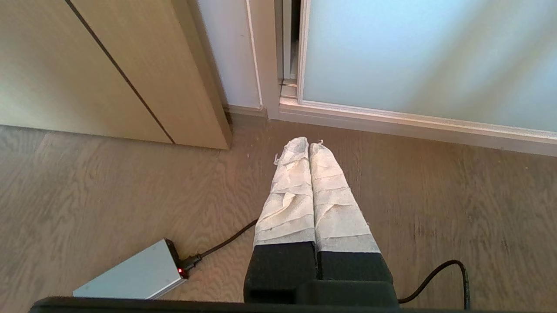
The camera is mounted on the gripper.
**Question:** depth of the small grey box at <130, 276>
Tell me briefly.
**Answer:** About 24.9 inches.

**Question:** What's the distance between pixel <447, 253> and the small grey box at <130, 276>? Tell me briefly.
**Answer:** approx 29.8 inches

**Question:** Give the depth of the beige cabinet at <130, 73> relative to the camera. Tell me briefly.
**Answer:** Roughly 21.0 inches.

